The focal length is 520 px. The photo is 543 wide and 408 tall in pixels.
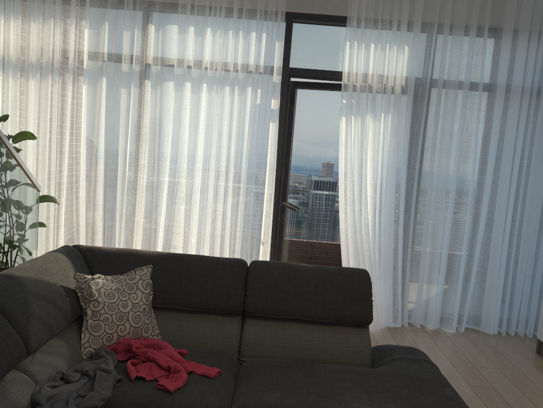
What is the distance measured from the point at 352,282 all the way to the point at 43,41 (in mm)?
3116

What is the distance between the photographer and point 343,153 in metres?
4.14

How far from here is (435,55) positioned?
4.12m

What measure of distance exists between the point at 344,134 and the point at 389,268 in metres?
1.13

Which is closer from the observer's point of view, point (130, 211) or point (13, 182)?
point (13, 182)

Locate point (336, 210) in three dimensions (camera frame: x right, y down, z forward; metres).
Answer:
(0.57, 0.06, 4.58)

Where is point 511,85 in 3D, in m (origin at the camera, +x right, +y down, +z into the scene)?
(1.88, -0.92, 4.07)

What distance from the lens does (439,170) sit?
164 inches

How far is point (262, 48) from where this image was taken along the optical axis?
4.19 m

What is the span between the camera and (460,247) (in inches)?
163

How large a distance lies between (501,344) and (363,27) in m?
2.70

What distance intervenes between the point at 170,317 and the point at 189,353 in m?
0.27

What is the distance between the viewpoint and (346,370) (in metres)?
2.30

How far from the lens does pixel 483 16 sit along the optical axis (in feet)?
13.3

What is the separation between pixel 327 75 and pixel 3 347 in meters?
3.31

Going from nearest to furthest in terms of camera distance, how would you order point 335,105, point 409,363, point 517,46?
point 409,363, point 517,46, point 335,105

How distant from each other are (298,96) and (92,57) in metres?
1.73

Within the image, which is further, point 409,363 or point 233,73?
point 233,73

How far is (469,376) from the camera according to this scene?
336 centimetres

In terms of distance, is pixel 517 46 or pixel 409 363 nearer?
pixel 409 363

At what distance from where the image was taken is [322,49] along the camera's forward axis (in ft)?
14.3

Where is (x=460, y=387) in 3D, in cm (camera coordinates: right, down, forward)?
(117, 113, 319)

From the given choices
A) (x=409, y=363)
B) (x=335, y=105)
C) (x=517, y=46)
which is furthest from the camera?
(x=335, y=105)
